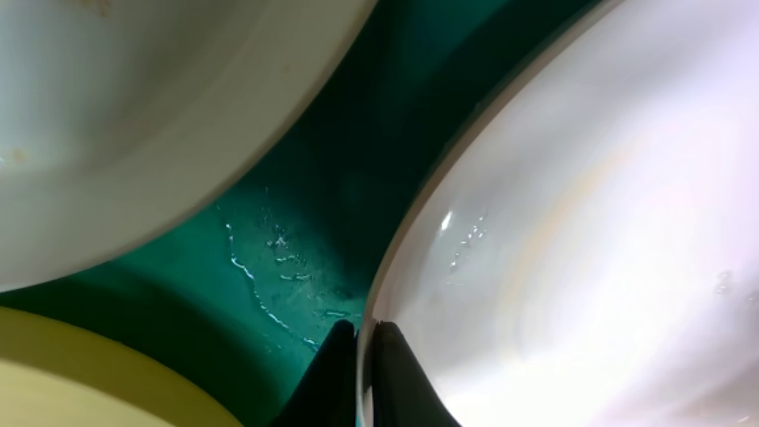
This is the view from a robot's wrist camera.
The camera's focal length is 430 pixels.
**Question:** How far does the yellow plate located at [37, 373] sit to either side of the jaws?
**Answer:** 64 mm to the left

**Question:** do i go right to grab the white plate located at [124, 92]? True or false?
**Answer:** False

